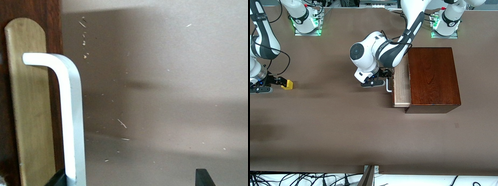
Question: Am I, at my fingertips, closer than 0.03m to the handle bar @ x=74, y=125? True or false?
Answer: false

